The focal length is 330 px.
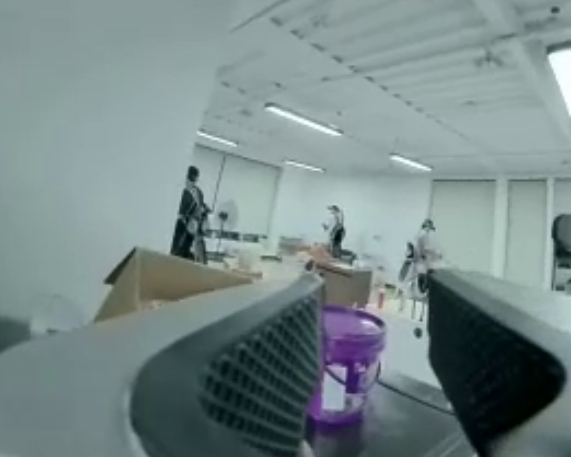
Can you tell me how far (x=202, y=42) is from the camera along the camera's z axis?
5.198 feet

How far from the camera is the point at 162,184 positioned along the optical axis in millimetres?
1691

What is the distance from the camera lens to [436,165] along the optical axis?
5.338 m

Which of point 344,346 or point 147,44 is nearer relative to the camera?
point 344,346

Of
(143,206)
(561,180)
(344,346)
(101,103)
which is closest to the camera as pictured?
(344,346)

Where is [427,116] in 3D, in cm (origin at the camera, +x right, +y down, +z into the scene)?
(174.6, -133.7, 369.2)

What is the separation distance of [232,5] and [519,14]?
1.868 meters

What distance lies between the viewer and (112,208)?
5.109ft

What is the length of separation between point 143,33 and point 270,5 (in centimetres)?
85.5

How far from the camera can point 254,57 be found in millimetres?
3202

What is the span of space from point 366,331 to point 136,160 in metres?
1.352

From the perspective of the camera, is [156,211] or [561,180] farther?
[561,180]

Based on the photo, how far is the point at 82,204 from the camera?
1.464m

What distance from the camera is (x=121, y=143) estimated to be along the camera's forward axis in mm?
1499

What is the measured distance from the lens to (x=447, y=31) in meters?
1.915

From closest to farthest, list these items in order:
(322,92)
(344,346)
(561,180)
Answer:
(344,346), (322,92), (561,180)

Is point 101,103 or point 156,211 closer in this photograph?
point 101,103

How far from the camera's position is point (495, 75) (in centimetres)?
231.1

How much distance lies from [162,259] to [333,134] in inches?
152.56

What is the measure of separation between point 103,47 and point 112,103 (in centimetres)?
25.3

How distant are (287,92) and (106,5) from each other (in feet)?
9.728

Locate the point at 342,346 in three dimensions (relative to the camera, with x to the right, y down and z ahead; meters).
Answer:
(0.087, 0.199, 0.568)

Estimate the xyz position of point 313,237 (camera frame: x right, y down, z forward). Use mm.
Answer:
(493, 164, 6092)
